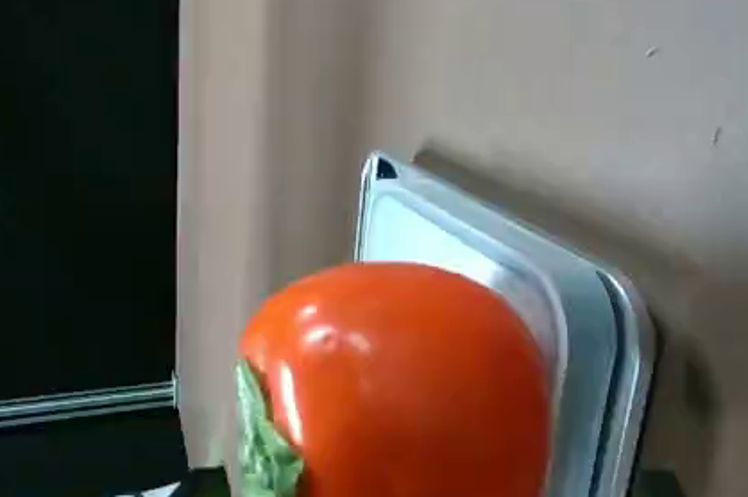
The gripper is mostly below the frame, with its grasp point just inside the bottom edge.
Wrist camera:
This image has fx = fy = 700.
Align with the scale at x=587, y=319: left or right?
right
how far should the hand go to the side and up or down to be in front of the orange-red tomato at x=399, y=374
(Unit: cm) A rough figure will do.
1 left; 3 up
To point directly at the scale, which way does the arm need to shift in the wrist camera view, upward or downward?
up
